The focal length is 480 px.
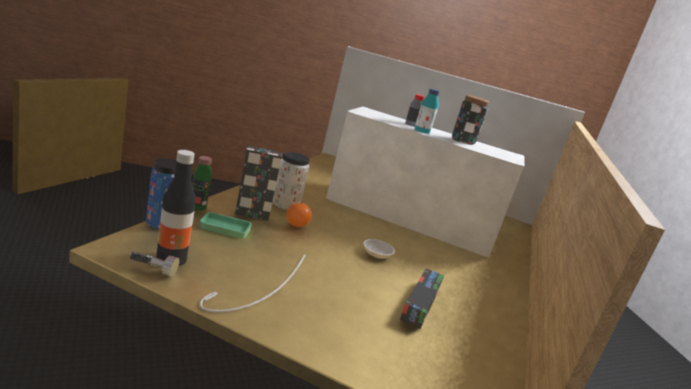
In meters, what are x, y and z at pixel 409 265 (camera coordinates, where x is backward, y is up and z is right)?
(-1.228, -0.181, 0.164)

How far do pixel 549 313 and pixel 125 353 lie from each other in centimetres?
172.5

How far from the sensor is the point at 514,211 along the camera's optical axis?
1811 millimetres

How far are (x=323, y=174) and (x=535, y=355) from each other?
40.94 inches

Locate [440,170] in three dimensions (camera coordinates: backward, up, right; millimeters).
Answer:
(-1388, 68, 273)

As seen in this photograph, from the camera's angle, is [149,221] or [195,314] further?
[149,221]

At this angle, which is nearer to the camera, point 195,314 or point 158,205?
point 195,314

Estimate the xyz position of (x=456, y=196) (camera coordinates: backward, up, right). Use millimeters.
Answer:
(-1391, -6, 318)

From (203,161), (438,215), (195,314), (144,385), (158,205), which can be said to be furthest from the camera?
(144,385)

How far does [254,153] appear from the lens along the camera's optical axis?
3.957 ft

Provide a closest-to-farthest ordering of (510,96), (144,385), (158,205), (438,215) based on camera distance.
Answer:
(158,205) < (438,215) < (510,96) < (144,385)

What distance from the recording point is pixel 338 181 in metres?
1.502

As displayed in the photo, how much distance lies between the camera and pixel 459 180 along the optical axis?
1.377 metres

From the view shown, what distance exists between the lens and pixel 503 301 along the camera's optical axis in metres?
1.172

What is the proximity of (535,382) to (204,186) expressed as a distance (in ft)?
2.790

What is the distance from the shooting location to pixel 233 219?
1.200 metres

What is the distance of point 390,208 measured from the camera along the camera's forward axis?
1.466 meters

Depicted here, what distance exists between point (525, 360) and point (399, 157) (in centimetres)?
66.2

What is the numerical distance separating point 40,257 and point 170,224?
1941 millimetres

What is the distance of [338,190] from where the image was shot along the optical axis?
150.9 centimetres

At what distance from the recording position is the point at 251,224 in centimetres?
119.0

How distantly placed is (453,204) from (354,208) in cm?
30.6

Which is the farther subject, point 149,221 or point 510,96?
point 510,96
